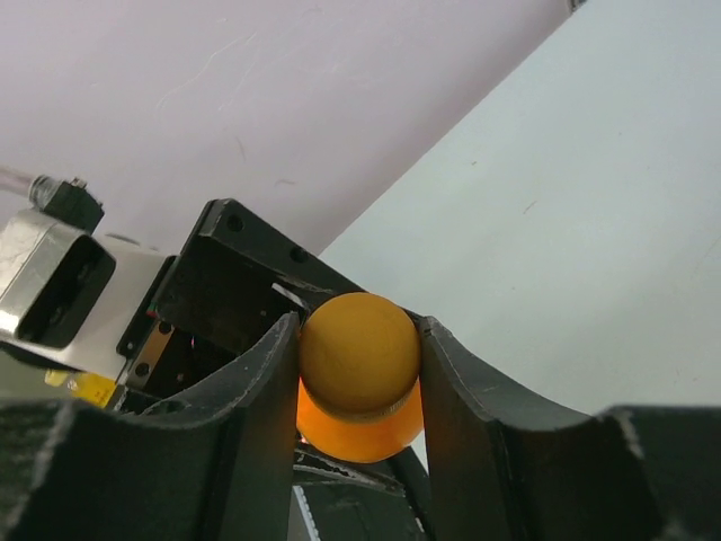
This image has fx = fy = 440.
Given pixel column 653, row 293 and pixel column 281, row 391, return the one farther from the camera.
[A] pixel column 653, row 293
[B] pixel column 281, row 391
-> [A]
So how far away from us is pixel column 401, row 284 in this picture?
[A] 0.32 m
[B] 0.65 m
-> [B]
Find the distance between pixel column 260, row 454 and the camera.
[A] 0.05 m
[B] 0.08 m
-> [B]
Tell me if pixel column 160, row 275 is farther away than pixel column 234, row 413.
[A] No
[B] Yes
-> [B]
the depth at pixel column 317, row 507?
[A] 0.53 m
[B] 0.32 m
-> [A]
